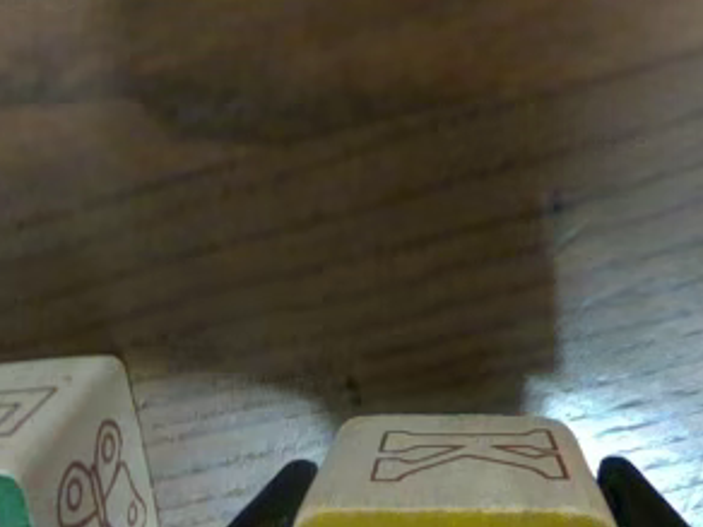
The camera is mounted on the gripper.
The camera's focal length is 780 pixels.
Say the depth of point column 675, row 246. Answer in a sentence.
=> I'd say 10.2 cm.
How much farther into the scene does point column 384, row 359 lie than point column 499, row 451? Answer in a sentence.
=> It's 2.5 cm farther away.
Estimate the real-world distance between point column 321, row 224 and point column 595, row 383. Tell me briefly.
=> Close to 4.5 cm.
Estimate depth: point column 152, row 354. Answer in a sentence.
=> Point column 152, row 354 sits about 11.3 cm away.
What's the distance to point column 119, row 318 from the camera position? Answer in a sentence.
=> The depth is 11.2 cm.
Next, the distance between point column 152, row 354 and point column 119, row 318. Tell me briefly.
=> Somewhere around 0.7 cm.
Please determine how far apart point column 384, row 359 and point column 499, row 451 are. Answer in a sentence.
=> I'd say 2.8 cm.
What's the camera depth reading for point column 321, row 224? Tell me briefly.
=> 10.6 cm or so.
